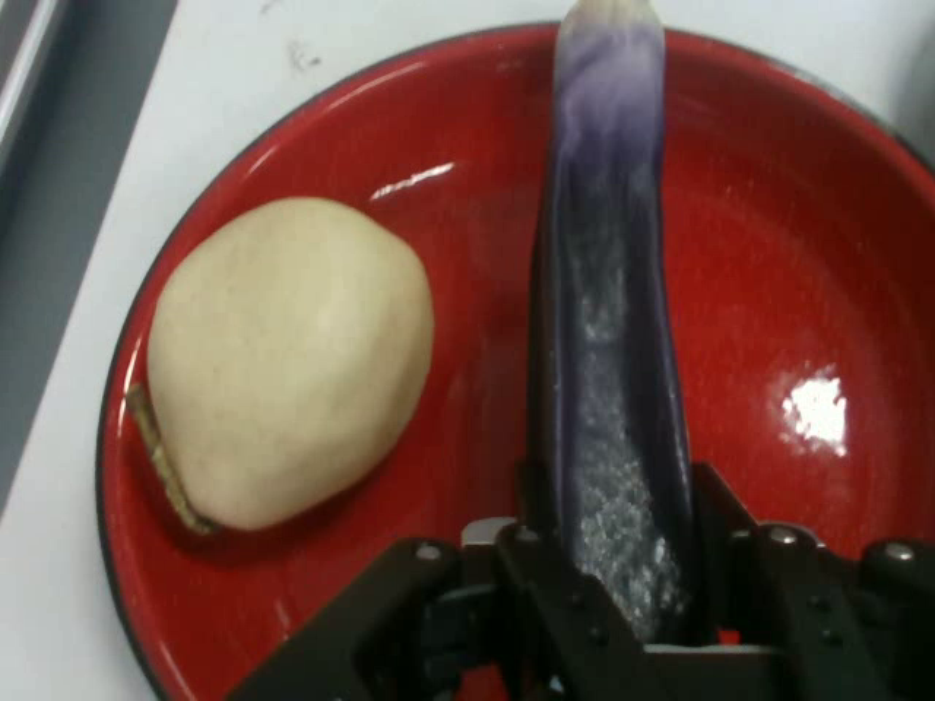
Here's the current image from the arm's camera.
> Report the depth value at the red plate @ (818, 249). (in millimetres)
262
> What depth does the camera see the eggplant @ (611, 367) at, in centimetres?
18.6
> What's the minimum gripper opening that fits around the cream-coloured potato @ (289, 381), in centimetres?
8.4
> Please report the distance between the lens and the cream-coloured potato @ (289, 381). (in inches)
8.3
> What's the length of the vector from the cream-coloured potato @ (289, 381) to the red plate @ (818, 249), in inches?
6.3
